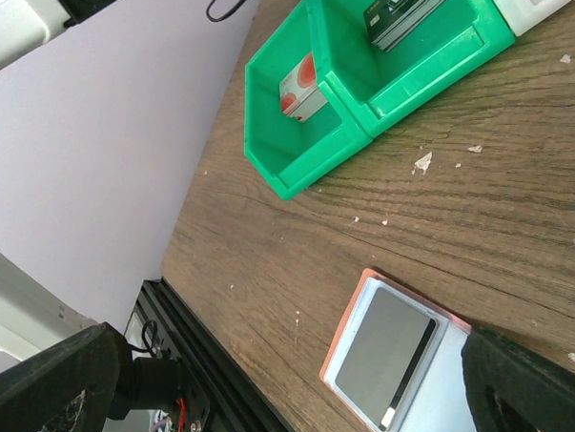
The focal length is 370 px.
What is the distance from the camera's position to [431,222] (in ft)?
0.934

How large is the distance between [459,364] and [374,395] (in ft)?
0.222

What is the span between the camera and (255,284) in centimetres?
44.5

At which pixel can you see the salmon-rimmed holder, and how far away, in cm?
(341,338), 30.4 cm

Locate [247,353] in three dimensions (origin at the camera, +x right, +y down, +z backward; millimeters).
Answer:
(-45, 154, -417)

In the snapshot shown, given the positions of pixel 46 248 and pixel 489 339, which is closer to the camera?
pixel 489 339

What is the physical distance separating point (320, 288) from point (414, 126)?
17.1cm

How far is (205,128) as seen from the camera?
77.2cm

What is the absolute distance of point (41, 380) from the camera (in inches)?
2.63

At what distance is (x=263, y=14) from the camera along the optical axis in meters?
0.686

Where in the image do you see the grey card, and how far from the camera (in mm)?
(386, 359), 267 mm

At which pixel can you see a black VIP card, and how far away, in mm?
[405,10], 349 mm

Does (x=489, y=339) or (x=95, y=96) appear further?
(x=95, y=96)

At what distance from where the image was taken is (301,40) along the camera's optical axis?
42.4 centimetres

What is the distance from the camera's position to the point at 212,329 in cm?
49.1

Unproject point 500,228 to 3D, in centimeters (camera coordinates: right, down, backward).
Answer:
(14.0, 0.8, -24.4)

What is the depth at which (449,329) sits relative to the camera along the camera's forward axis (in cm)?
24.2

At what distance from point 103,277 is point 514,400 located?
2.519ft

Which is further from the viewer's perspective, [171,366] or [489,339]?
[171,366]

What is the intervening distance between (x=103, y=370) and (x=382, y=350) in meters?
0.224
